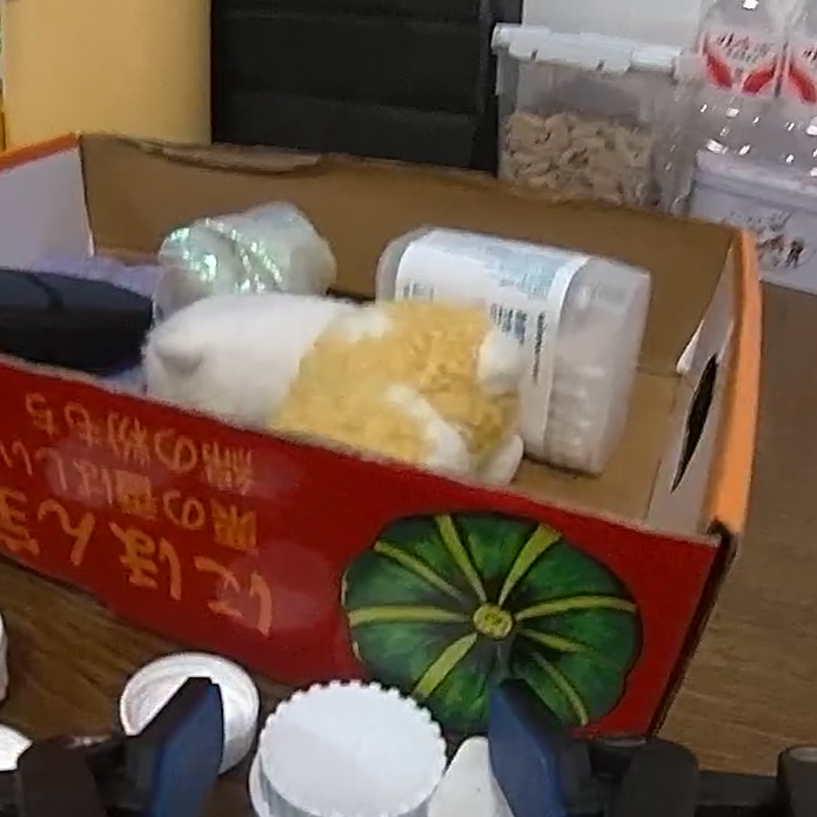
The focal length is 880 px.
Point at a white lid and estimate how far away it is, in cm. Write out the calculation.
Position in the image: (346, 770)
Endpoints: (257, 753), (428, 801)
Size in pixels = √((428 - 257)² + (801 - 753)²) = 178 px
Actual size ≈ 3.4 cm
Distance from the camera = focal length · actual size / size in pixels = 880 · 3.4 / 178 = 16.8 cm
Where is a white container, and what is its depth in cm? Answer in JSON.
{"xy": [797, 223], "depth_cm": 46.2}
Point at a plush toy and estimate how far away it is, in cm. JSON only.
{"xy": [417, 382], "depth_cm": 21.7}
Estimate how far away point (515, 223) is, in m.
0.344
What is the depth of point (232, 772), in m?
0.178
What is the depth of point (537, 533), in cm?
14.7
